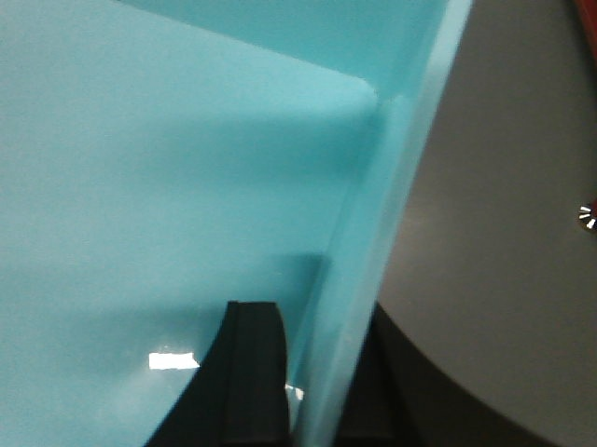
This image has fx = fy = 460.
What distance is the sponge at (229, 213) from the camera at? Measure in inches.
Not in this picture
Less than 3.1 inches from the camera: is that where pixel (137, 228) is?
Nope
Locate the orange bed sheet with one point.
No orange bed sheet in view
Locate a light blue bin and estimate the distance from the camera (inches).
(140, 186), 6.4 inches
